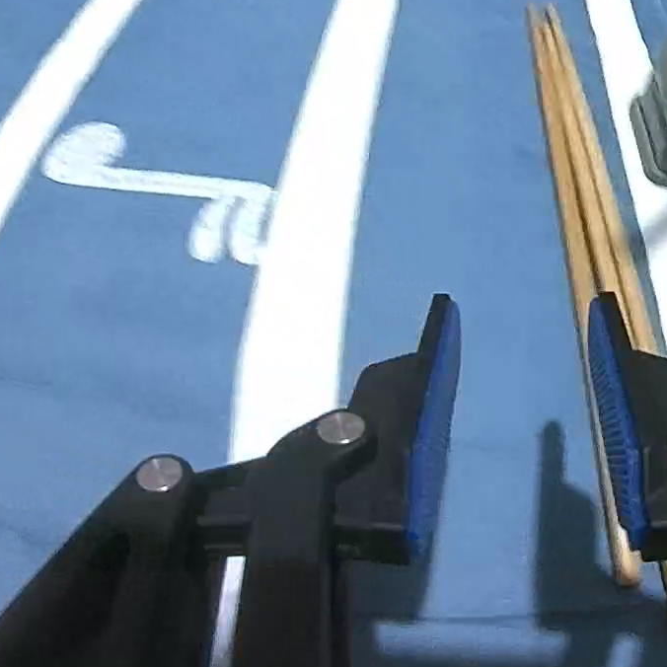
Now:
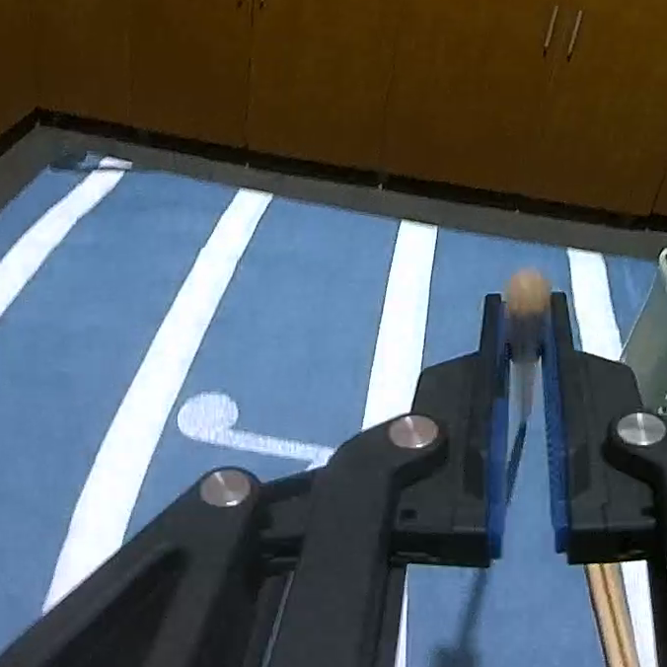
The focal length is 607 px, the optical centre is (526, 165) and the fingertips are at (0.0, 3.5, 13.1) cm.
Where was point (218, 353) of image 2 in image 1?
[113, 81]
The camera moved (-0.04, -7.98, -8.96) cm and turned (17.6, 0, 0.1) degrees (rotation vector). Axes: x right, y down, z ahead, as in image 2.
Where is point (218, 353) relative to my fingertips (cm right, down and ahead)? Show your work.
Same point in image 1: (113, 81)
Lens distortion: too large to triangulate
Depth ≈ 30.6 cm
Right of the camera ≈ -17.8 cm
Down from the camera ≈ 10.9 cm
From the fingertips = (right, down, depth) - fingertips = (-17.8, 10.9, 30.6) - (0.0, 3.5, 13.1) = (-17.8, 7.4, 17.5) cm
Between the fingers? no
